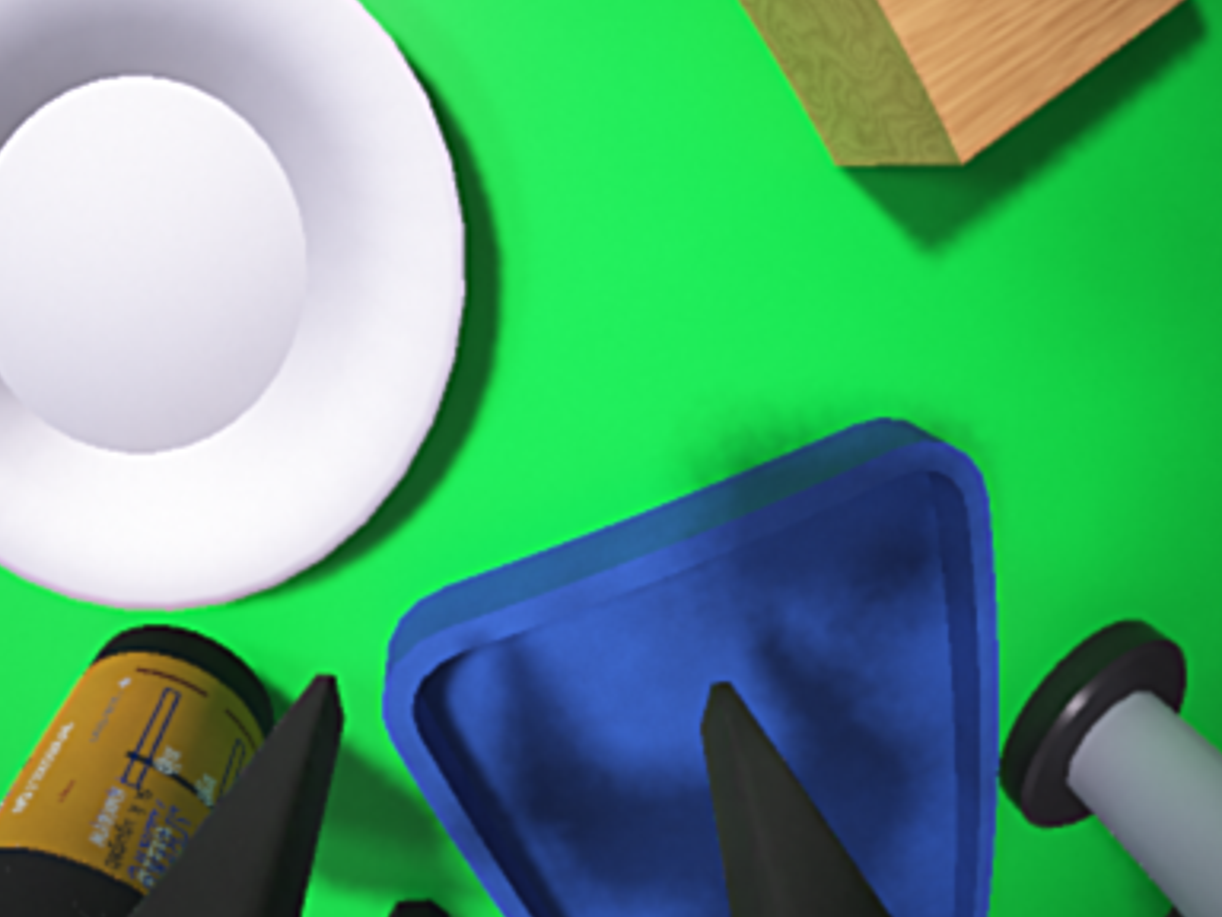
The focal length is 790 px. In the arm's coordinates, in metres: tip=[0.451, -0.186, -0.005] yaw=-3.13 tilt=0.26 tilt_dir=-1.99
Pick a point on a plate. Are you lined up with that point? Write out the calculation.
Plate: pixel (151, 262)
Where the gripper would land: (494, 526)
Error right in the picture: about -0.079 m
Error up in the picture: about 0.066 m
Picture right, in the arm's axes = (cos(yaw), sin(yaw)) = (cos(-3.13), sin(-3.13)) = (-1.000, -0.012)
Picture up, in the arm's axes = (-sin(yaw), cos(yaw)) = (0.012, -1.000)
Move = error right * picture right + error up * picture up = -0.079 * (-1.000, -0.012) + 0.066 * (0.012, -1.000) = (0.080, -0.065) m
Target = tip + move = (0.451, -0.186) + (0.080, -0.065) = (0.531, -0.251) m
Length of the move = sqrt(0.080^2 + (-0.065)^2) = 0.103 m
Lined up (within 0.02 m)? 0.103 >= 0.02, so no
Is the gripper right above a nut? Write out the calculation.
Nut: pixel (418, 915)
Where the gripper would land: (494, 526)
Error right in the picture: about -0.025 m
Error up in the picture: about -0.141 m
Picture right, in the arm's axes = (cos(yaw), sin(yaw)) = (cos(-3.13), sin(-3.13)) = (-1.000, -0.012)
Picture up, in the arm's axes = (-sin(yaw), cos(yaw)) = (0.012, -1.000)
Move = error right * picture right + error up * picture up = -0.025 * (-1.000, -0.012) + (-0.141) * (0.012, -1.000) = (0.023, 0.141) m
Target = tip + move = (0.451, -0.186) + (0.023, 0.141) = (0.474, -0.045) m
Length of the move = sqrt(0.023^2 + 0.141^2) = 0.143 m
Lined up (within 0.02 m)? 0.143 >= 0.02, so no
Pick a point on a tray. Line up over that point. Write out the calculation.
Tray: pixel (618, 702)
Where the gripper would land: (494, 526)
Error right in the picture: about 0.034 m
Error up in the picture: about -0.053 m
Picture right, in the arm's axes = (cos(yaw), sin(yaw)) = (cos(-3.13), sin(-3.13)) = (-1.000, -0.012)
Picture up, in the arm's axes = (-sin(yaw), cos(yaw)) = (0.012, -1.000)
Move = error right * picture right + error up * picture up = 0.034 * (-1.000, -0.012) + (-0.053) * (0.012, -1.000) = (-0.035, 0.053) m
Target = tip + move = (0.451, -0.186) + (-0.035, 0.053) = (0.416, -0.133) m
Length of the move = sqrt((-0.035)^2 + 0.053^2) = 0.064 m
Lined up already (within 0.02 m)? 0.064 >= 0.02, so no
